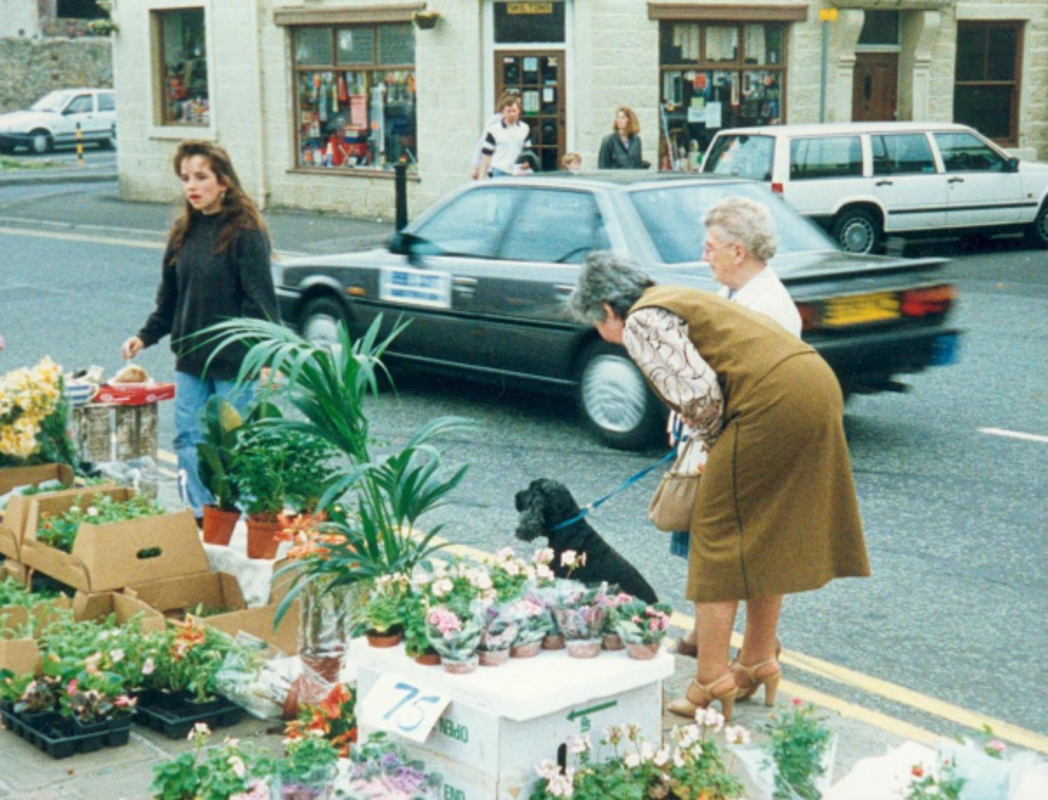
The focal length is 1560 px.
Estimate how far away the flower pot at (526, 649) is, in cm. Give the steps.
Endpoints: (510, 654), (541, 647)
Actual size ≈ 8.2 cm
Size in pixels = sqrt((541 - 510)^2 + (654 - 647)^2) = 32 px
Distance from the camera = focal length * actual size / size in pixels = 1560 * 8.2 / 32 = 399.7 cm
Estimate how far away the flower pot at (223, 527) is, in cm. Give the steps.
Endpoints: (215, 505), (215, 545)
Actual size ≈ 14.4 cm
Size in pixels = 545 - 505 = 40 px
Distance from the camera = focal length * actual size / size in pixels = 1560 * 14.4 / 40 = 561.6 cm
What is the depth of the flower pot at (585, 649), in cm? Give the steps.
Endpoints: (565, 649), (601, 648)
Actual size ≈ 9.2 cm
Size in pixels = sqrt((601 - 565)^2 + (649 - 648)^2) = 36 px
Distance from the camera = focal length * actual size / size in pixels = 1560 * 9.2 / 36 = 398.7 cm
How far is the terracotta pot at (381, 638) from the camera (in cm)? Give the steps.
Endpoints: (365, 637), (402, 636)
Actual size ≈ 9.9 cm
Size in pixels = sqrt((402 - 365)^2 + (637 - 636)^2) = 37 px
Distance from the camera = focal length * actual size / size in pixels = 1560 * 9.9 / 37 = 417.4 cm
